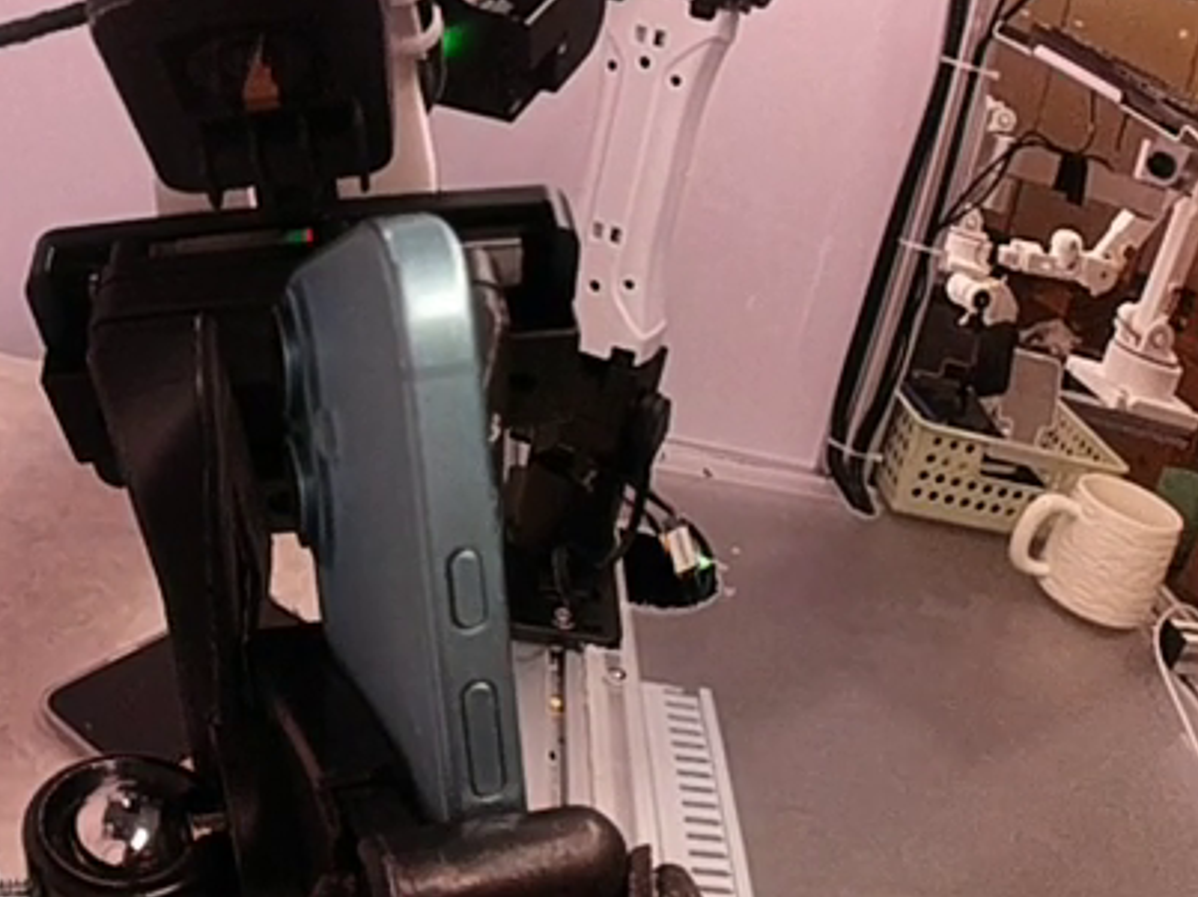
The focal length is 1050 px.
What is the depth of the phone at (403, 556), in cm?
9.0
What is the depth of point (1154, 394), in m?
1.17
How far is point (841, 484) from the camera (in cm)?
82.8
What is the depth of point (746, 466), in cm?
83.2
